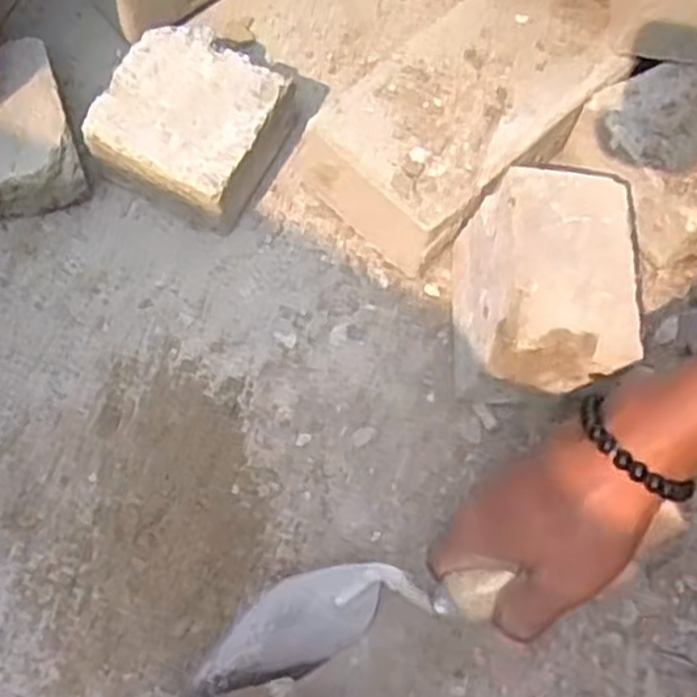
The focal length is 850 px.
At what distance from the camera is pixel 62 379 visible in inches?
20.80

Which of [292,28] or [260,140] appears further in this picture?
[292,28]

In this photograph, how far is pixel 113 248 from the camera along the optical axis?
55.7 centimetres

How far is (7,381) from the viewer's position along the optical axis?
20.57 inches

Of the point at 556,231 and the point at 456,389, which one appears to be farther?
the point at 456,389

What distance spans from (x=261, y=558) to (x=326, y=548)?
39mm

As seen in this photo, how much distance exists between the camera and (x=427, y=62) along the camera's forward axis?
0.536 m

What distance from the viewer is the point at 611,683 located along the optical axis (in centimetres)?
49.3

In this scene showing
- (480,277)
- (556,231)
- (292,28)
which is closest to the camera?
(556,231)

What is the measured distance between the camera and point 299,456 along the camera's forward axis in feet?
1.707

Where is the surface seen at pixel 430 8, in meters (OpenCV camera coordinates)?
(0.060, -0.254, 0.631)

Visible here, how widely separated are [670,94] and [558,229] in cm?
16.0

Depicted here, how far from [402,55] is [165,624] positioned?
0.371 m

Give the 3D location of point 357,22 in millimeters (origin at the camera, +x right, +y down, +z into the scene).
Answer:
(6, -241, 619)

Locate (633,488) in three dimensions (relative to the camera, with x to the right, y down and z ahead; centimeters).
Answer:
(11.8, 5.8, 37.8)

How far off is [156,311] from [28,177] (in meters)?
0.117

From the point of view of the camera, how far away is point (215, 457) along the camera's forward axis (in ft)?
1.702

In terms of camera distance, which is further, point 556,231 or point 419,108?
point 419,108

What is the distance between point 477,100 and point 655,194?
12.0 cm

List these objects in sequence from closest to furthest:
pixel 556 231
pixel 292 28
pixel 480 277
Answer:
pixel 556 231 → pixel 480 277 → pixel 292 28

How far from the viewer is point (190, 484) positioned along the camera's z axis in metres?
0.513

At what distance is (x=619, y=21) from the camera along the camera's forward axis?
546 mm

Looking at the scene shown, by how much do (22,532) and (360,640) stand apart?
0.207 metres
